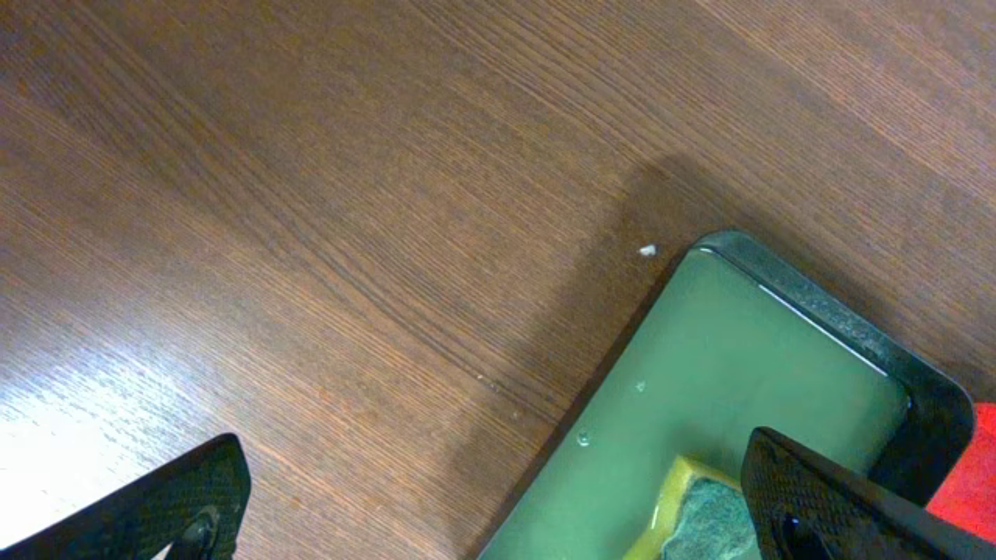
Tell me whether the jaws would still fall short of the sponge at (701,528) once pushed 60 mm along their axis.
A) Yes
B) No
A) Yes
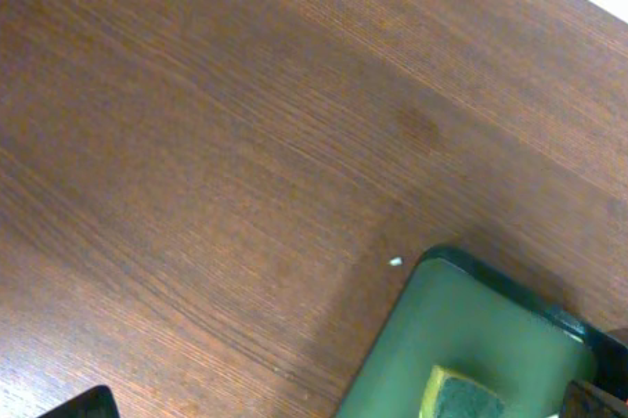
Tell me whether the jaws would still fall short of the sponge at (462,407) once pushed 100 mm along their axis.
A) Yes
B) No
A) Yes
